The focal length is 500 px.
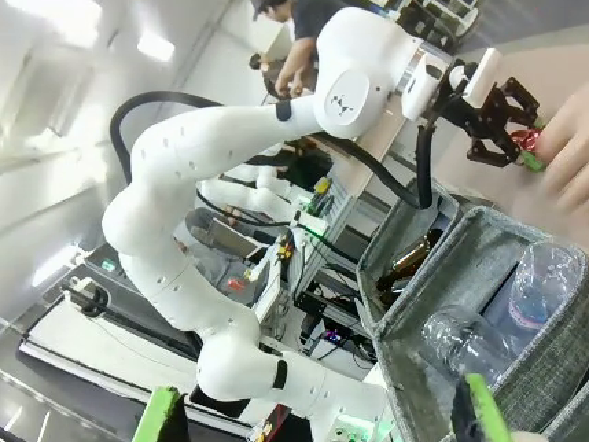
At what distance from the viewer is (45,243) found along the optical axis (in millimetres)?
3995

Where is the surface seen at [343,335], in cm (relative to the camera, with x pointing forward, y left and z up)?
(258.7, -26.2, -60.8)

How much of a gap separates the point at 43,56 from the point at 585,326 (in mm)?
3183

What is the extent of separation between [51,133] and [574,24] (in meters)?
3.57

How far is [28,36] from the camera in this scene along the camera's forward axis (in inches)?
97.38

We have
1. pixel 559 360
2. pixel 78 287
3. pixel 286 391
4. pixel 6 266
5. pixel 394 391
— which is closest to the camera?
pixel 559 360

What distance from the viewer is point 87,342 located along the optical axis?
3872 mm

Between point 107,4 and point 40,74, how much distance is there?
0.74m

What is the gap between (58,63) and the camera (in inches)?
115.08

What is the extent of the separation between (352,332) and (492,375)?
2.09 metres

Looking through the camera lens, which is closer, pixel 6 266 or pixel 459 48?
pixel 6 266

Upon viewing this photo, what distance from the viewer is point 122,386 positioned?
371.8cm

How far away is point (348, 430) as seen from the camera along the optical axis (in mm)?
946

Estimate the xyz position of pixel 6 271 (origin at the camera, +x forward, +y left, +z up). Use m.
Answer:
(3.499, 2.304, -0.360)

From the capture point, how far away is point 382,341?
622mm

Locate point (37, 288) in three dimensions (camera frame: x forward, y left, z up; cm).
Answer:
(418.0, 239.4, -59.4)

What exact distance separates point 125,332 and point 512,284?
4292 millimetres

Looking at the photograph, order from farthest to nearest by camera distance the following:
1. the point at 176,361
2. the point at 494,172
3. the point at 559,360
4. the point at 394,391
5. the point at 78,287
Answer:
the point at 176,361 > the point at 78,287 > the point at 494,172 > the point at 394,391 > the point at 559,360

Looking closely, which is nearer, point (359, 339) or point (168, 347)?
point (359, 339)

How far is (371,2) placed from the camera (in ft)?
14.55

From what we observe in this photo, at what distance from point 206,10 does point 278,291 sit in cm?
349.4

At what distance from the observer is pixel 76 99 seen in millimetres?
3392
